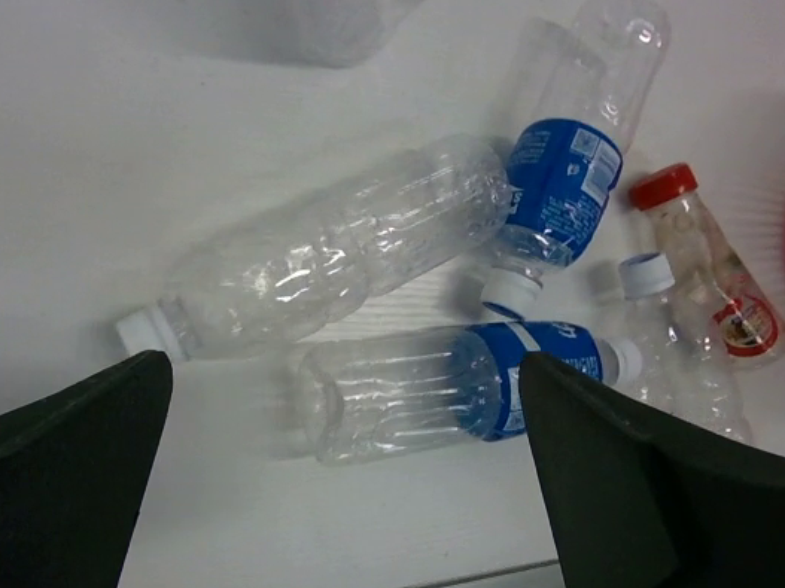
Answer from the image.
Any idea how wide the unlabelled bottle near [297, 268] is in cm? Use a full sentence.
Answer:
Side to side, the width of the unlabelled bottle near [297, 268] is about 7.0cm.
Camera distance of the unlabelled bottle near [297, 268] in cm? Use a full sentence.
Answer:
The estimated depth of the unlabelled bottle near [297, 268] from the camera is 32.5cm.
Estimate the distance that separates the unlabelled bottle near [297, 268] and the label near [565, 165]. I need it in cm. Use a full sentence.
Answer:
The vector from the unlabelled bottle near [297, 268] to the label near [565, 165] has a length of 16.0cm.
